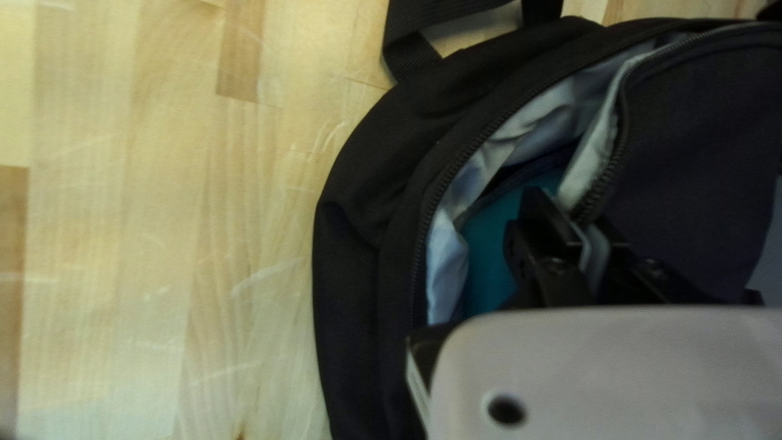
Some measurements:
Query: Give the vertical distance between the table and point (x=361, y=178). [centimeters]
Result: 2.4 cm
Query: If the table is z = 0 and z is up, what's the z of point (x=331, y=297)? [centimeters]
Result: 1.8 cm
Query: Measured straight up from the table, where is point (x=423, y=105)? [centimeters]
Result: 2.3 cm
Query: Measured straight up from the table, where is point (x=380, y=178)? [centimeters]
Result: 2.8 cm
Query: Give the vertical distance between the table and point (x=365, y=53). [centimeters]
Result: 0.0 cm
